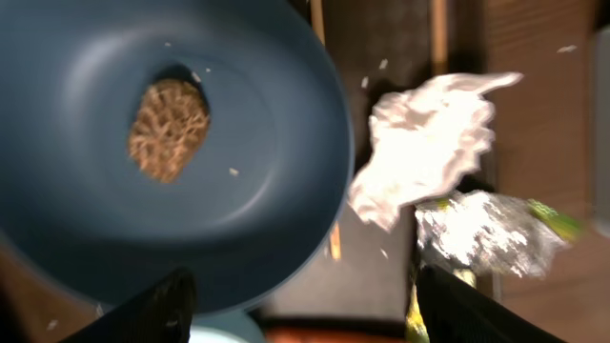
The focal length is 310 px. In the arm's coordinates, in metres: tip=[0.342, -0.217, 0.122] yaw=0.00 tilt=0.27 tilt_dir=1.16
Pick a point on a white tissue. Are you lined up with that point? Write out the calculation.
White tissue: pixel (431, 134)
Spot straight below the gripper: (287, 188)
Offset right in the image: about 0.087 m
Offset up in the image: about 0.037 m
Image right, in the arm's axes = (cos(yaw), sin(yaw)) = (cos(0.00), sin(0.00)) = (1.000, 0.000)
Image up, in the arm's axes = (-sin(yaw), cos(yaw)) = (0.000, 1.000)
Move = offset right * image right + offset up * image up = 0.087 * (1.000, 0.000) + 0.037 * (0.000, 1.000) = (0.087, 0.037) m
New position = tip + move = (0.342, -0.217) + (0.087, 0.037) = (0.429, -0.180) m
Distance to move = sqrt(0.087^2 + 0.037^2) = 0.095 m
Lined up (within 0.02 m)? 0.095 >= 0.02, so no
